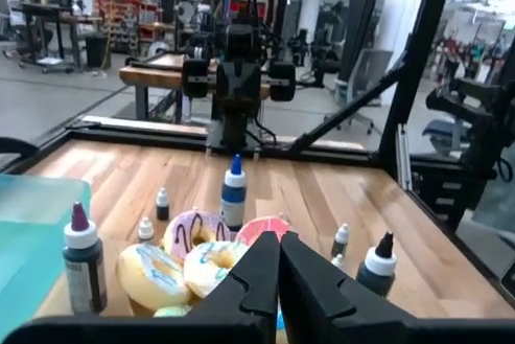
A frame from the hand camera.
> In the camera's picture, would you move the gripper up or down to point at the purple-capped bottle seen at (84, 250)?
[A] up [B] down
B
> left or right to line up w/ the purple-capped bottle seen at (84, 250)?
[A] left [B] right
A
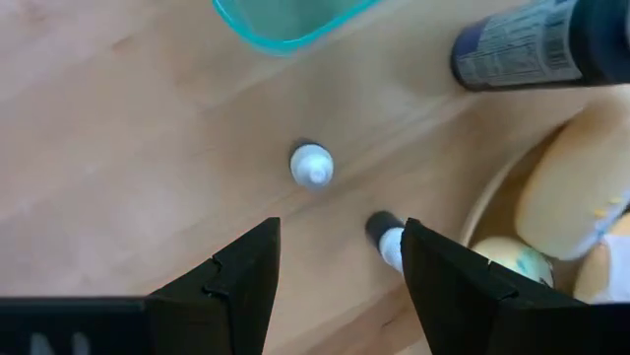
> In the camera's picture, would you move the gripper up or down to point at the small bottle seen at (311, 163)?
[A] down [B] up
B
> left or right to line up w/ the small bottle seen at (311, 163)?
[A] right [B] left
B
